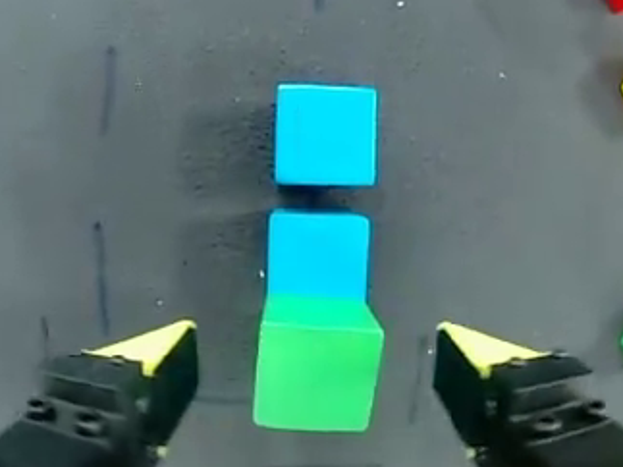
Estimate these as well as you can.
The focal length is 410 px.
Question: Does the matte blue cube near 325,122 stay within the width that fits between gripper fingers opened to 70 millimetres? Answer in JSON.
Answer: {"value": true}

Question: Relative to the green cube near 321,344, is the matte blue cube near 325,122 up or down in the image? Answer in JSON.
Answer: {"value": "up"}

